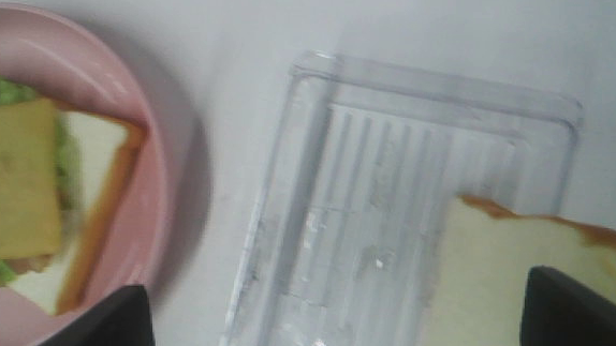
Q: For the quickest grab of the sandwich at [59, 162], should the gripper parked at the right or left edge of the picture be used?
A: left
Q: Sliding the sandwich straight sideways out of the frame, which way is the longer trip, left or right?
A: right
